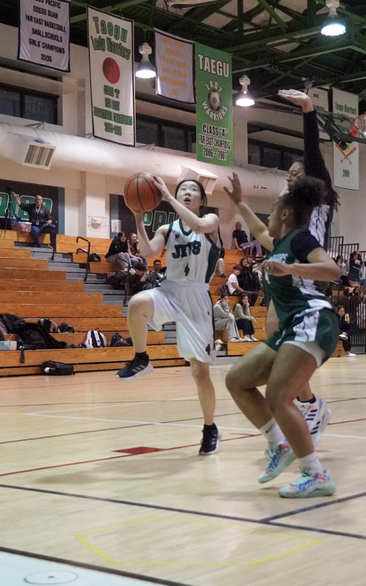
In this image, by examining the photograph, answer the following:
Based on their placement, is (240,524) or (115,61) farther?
(115,61)

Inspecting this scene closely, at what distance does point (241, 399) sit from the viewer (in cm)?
358

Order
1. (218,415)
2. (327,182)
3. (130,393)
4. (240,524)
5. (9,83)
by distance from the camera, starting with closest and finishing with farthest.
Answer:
(240,524)
(327,182)
(218,415)
(130,393)
(9,83)

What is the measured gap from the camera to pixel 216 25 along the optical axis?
66.0ft

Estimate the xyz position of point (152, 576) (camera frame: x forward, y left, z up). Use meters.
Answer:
(2.16, 0.09, -0.82)

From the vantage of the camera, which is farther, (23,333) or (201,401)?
(23,333)

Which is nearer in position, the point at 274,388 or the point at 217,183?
the point at 274,388

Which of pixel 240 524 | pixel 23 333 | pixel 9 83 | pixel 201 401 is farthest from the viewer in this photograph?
pixel 9 83

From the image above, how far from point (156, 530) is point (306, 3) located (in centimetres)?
1810

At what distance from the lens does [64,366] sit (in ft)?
39.1

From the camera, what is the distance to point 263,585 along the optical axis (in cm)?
206

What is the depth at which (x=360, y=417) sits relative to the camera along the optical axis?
6.14 metres

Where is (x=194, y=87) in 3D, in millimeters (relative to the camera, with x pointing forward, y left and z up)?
(15040, -225, 4126)

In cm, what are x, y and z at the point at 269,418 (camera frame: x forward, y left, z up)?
(363, -42, -61)

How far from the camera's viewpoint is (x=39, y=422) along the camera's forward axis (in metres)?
6.19

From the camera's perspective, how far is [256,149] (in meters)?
26.0

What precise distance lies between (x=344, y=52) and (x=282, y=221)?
2093cm

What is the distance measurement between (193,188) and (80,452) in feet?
5.86

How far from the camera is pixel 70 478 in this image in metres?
3.76

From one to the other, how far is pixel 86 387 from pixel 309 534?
7206 mm

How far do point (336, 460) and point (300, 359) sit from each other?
121cm

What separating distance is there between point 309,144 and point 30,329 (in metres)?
9.23

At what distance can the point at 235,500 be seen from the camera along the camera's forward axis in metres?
3.22
